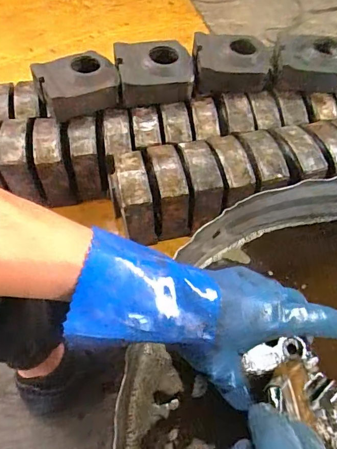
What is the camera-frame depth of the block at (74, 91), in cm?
101.0
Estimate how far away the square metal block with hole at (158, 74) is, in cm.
102.5
